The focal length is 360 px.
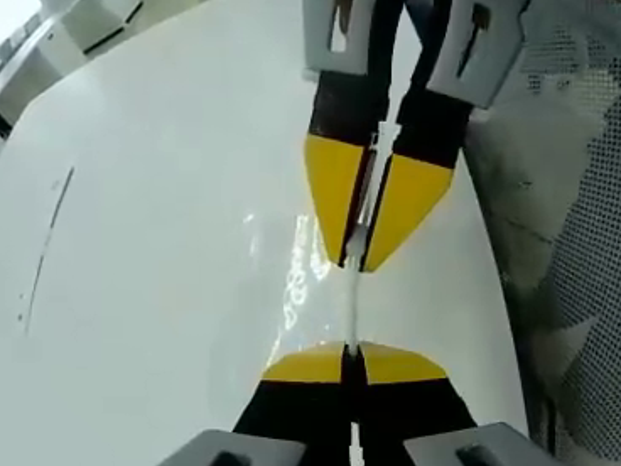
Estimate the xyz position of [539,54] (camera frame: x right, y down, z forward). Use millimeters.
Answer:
(170, -127, 201)

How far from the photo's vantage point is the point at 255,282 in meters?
0.303

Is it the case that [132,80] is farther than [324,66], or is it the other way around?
[132,80]

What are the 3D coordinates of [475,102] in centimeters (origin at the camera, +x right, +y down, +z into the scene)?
(5.5, -4.3, 10.4)

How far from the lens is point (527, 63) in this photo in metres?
0.214

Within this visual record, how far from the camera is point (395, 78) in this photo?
1.168ft

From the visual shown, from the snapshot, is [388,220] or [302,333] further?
[302,333]

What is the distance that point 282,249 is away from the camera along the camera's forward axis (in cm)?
30.9

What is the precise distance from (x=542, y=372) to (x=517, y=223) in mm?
119

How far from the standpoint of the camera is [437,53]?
0.101 meters

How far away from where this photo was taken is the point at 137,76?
1.931 feet

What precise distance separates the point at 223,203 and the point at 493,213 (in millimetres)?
255

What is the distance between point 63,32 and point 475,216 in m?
3.257

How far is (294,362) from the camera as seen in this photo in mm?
96

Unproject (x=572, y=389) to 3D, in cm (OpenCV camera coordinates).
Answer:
(17.0, 11.6, 17.6)

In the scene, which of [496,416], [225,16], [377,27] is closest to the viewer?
[377,27]

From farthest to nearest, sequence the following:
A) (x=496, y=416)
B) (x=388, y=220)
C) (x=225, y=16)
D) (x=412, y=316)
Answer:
1. (x=225, y=16)
2. (x=412, y=316)
3. (x=496, y=416)
4. (x=388, y=220)

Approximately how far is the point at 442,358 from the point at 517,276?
0.085 m

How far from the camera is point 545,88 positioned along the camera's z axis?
0.204 metres

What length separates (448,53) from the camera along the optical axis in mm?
99

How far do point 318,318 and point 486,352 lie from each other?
12.7 centimetres

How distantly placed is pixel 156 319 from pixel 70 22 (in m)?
3.980
